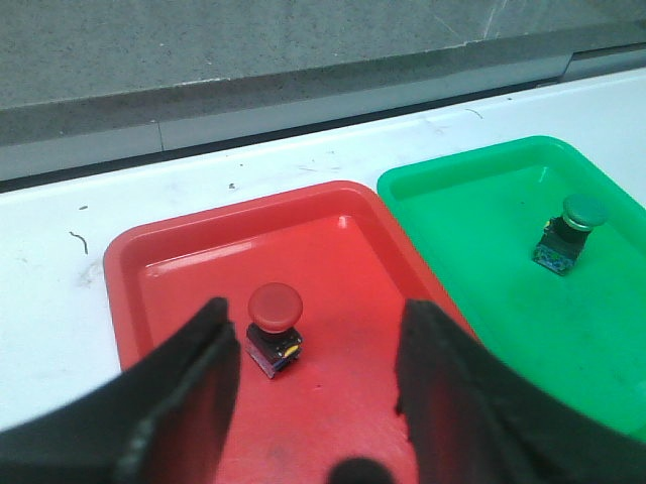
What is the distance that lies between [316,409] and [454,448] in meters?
0.31

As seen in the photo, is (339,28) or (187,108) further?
(339,28)

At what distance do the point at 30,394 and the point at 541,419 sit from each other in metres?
0.40

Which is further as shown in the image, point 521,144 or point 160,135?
point 521,144

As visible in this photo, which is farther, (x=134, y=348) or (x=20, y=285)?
(x=20, y=285)

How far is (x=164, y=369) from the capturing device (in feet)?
0.27

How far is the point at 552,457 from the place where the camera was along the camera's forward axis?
0.204 feet

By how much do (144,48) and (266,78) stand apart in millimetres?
133

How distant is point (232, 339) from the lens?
106 mm

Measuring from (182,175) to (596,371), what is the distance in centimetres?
43.9

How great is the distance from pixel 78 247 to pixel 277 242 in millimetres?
184

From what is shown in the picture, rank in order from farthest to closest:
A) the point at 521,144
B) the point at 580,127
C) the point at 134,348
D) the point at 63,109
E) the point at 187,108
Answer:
the point at 580,127, the point at 521,144, the point at 187,108, the point at 63,109, the point at 134,348

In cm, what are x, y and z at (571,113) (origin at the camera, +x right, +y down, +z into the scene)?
(34.0, -14.6, 68.4)

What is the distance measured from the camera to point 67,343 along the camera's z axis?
398mm

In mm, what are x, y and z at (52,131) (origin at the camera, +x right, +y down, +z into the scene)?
(-260, -84, 479)

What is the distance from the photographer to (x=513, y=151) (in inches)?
23.08

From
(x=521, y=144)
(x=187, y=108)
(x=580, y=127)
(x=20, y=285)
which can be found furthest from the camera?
(x=580, y=127)

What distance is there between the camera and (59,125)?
0.48 m

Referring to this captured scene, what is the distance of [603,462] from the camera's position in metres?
0.06

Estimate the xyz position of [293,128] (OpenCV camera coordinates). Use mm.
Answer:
(-37, -111, 602)

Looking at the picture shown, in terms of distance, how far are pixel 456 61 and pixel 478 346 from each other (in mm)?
581

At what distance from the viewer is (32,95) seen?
1.502ft

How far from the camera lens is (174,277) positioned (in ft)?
1.47
